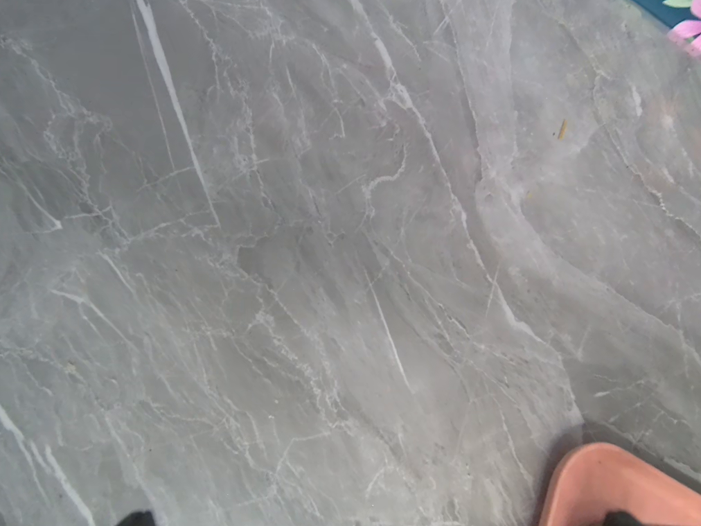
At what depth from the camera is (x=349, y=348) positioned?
24.1 centimetres

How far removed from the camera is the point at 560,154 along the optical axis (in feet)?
1.012

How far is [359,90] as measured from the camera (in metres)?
0.283

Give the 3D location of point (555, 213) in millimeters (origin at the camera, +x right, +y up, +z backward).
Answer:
(135, 30, -295)

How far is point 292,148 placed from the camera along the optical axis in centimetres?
26.3

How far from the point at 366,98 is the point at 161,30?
11.6cm

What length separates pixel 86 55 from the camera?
25.1 cm

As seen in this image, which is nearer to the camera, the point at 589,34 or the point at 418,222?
the point at 418,222

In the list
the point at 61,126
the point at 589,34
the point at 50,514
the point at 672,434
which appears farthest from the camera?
the point at 589,34

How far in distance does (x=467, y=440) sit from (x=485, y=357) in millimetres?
44

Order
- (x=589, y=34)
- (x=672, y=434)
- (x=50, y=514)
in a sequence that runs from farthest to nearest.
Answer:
1. (x=589, y=34)
2. (x=672, y=434)
3. (x=50, y=514)

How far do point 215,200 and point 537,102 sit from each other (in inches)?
8.82

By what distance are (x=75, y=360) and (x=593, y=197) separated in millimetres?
310

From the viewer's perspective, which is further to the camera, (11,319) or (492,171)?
(492,171)

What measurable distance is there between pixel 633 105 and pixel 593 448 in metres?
0.243

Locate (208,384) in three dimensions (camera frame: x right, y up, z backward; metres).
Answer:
(-0.065, -0.053, -0.222)

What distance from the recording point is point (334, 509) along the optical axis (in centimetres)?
22.0

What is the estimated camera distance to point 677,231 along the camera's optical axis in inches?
12.47

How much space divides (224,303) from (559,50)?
29.1 cm

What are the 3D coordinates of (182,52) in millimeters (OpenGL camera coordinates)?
(-90, 107, -263)

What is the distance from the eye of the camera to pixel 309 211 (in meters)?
0.256

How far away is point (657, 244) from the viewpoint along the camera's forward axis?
0.309m

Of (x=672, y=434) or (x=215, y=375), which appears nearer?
(x=215, y=375)
